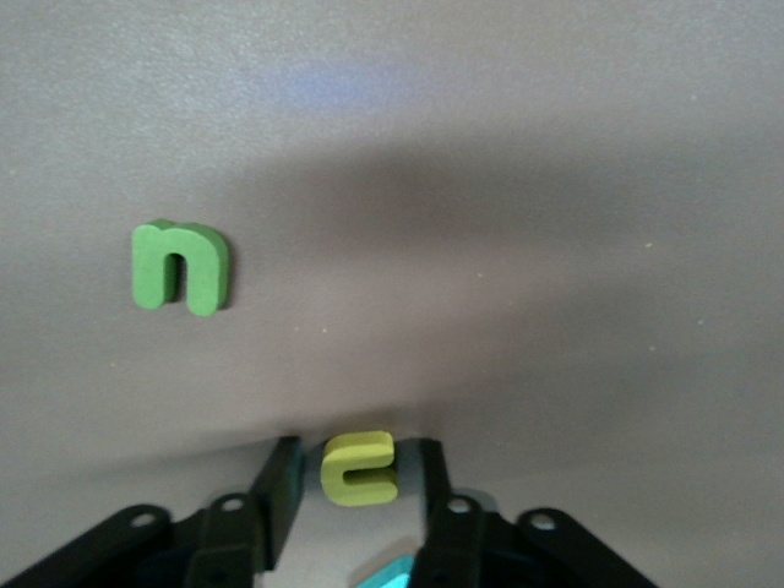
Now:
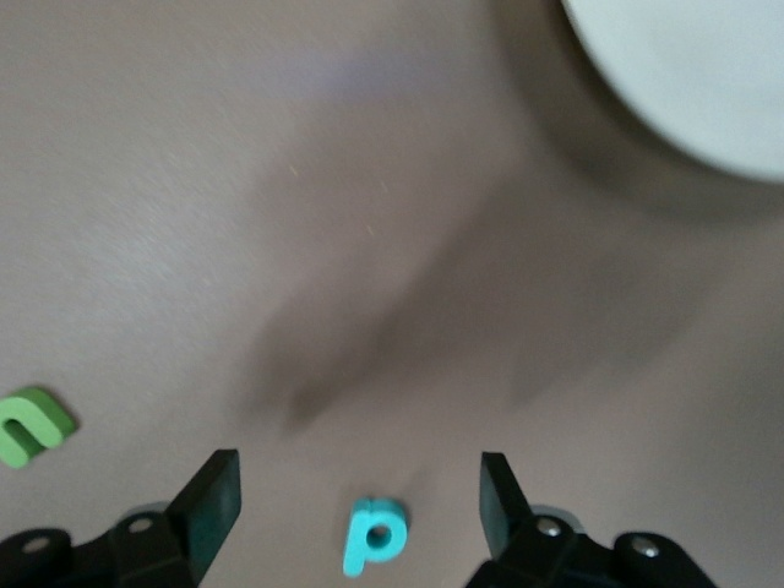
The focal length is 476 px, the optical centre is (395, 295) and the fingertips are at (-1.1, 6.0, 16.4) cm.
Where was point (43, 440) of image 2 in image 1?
[194, 302]
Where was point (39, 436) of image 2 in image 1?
[193, 294]
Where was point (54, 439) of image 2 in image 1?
[204, 305]
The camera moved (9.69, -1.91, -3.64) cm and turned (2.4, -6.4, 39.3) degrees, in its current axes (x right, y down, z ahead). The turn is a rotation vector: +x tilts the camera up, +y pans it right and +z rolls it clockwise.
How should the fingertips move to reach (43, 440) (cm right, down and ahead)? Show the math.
Same point in image 1: (194, 302)
Lens distortion: small
With the camera's turn undone = (194, 302) rotated by (-2.4, 6.4, -39.3) degrees = (303, 425)
Parallax in x = 303 - 43 = 260 px
Pixels from centre = 303 - 395 = -92 px
Depth = (focal length · move right - pixels from centre · move ahead) / parallax = (476 · 9.69 - (-92) · (-3.64)) / 260 = (4612.44 - 334.88) / 260 = 4277.56 / 260 = 16.5 cm
Right of the camera ≈ -12.4 cm
Down from the camera ≈ 5.1 cm
From the fingertips = (right, down, depth) - fingertips = (-12.4, 5.1, 16.5) - (-1.1, 6.0, 16.4) = (-11.3, -0.9, 0.1) cm
Between the fingers? no
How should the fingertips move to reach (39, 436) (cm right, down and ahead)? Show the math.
Same point in image 1: (193, 294)
Lens distortion: small
With the camera's turn undone = (193, 294) rotated by (-2.4, 6.4, -39.3) degrees = (298, 419)
Parallax in x = 298 - 39 = 259 px
Pixels from centre = 298 - 395 = -97 px
Depth = (focal length · move right - pixels from centre · move ahead) / parallax = (476 · 9.69 - (-97) · (-3.64)) / 259 = (4612.44 - 353.08) / 259 = 4259.36 / 259 = 16.4 cm
Right of the camera = (x - centre x) · depth / focal length = (39 - 395) · 16.4 / 476 = -12.3 cm
Down from the camera = (y - centre y) · depth / focal length = (436 - 295) · 16.4 / 476 = 4.9 cm
From the fingertips = (right, down, depth) - fingertips = (-12.3, 4.9, 16.4) - (-1.1, 6.0, 16.4) = (-11.2, -1.1, 0.0) cm
Between the fingers? no
